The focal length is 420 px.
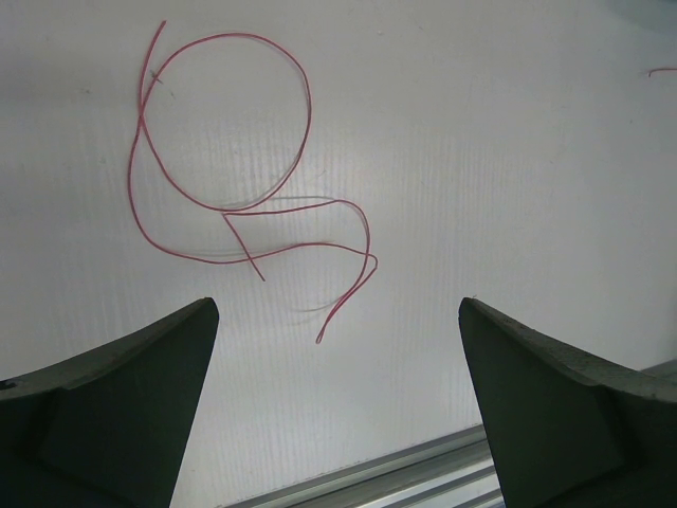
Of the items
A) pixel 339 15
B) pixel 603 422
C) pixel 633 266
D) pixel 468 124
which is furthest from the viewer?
pixel 633 266

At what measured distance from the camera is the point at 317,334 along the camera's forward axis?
281mm

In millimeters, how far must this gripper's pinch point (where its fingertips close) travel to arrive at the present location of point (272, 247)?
116

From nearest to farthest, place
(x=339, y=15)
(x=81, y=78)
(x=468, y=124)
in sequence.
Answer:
(x=81, y=78) → (x=339, y=15) → (x=468, y=124)

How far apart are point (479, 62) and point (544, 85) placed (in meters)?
0.064

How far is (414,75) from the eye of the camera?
0.879 feet

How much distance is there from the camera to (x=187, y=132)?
0.223 metres

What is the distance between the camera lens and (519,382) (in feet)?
0.329

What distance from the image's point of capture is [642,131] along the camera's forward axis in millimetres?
367

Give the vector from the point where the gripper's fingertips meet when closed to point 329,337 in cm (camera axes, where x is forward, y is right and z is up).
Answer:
(13.5, -0.6, -3.5)

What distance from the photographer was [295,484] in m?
0.301

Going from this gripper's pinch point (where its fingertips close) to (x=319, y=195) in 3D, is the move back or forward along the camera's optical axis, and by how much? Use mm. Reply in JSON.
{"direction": "forward", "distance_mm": 111}

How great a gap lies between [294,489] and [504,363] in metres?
0.250

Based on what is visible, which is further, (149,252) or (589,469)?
(149,252)

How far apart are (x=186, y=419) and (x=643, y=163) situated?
0.433m

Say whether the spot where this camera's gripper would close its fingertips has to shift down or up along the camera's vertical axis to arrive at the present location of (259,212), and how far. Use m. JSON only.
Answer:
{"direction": "up", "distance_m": 0.046}

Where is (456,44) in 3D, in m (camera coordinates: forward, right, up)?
(0.275, 0.077, 0.144)

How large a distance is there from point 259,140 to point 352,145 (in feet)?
0.193

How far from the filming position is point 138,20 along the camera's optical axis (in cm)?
20.4

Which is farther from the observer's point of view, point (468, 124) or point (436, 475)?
point (436, 475)

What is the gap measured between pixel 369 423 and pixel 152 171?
0.758ft

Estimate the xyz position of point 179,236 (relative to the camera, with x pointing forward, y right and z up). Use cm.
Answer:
(23.3, -9.1, 1.4)

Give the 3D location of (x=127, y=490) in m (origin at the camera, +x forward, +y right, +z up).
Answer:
(0.089, -0.046, -0.050)

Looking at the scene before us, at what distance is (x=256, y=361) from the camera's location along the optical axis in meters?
0.268

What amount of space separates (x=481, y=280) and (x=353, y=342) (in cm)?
11.6

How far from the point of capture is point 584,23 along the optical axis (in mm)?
315

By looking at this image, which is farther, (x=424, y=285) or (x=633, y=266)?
(x=633, y=266)
